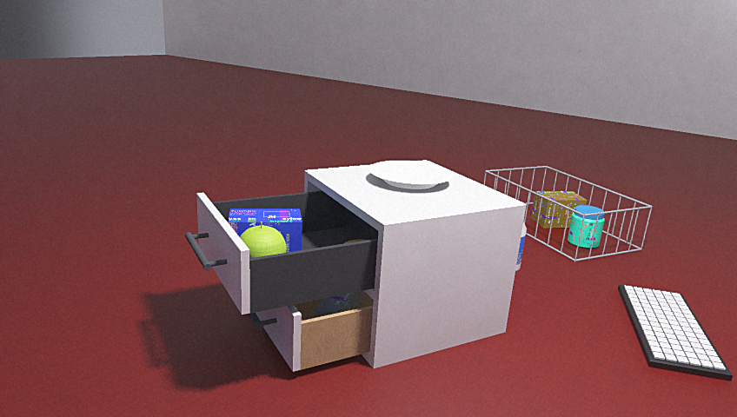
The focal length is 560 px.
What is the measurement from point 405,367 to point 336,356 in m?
0.12

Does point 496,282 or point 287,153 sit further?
point 287,153

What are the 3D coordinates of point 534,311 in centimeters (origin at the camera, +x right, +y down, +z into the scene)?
(33.5, 20.7, 113.5)

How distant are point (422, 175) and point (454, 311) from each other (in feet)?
0.90

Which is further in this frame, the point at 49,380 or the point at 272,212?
the point at 272,212

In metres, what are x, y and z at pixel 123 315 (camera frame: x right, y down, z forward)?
(-0.445, 0.195, 1.026)

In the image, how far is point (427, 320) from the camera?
94.5 centimetres

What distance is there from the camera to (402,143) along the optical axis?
2499 mm

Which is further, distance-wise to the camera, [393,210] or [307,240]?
[307,240]

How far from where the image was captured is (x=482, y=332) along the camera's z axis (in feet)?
3.36

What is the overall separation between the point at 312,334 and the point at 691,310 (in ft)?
2.61

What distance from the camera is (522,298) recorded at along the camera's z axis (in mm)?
1185

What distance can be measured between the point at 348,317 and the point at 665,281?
833 mm

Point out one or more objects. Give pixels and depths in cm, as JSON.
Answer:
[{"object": "plate", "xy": [410, 174], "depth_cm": 109.5}, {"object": "keyboard", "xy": [672, 333], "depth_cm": 105.4}, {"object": "jar", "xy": [587, 227], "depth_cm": 144.4}, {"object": "box", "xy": [560, 211], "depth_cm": 158.5}]

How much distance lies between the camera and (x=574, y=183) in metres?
2.05

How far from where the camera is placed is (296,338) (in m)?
0.86

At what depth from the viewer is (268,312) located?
95.2 cm

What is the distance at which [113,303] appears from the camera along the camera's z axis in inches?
41.89
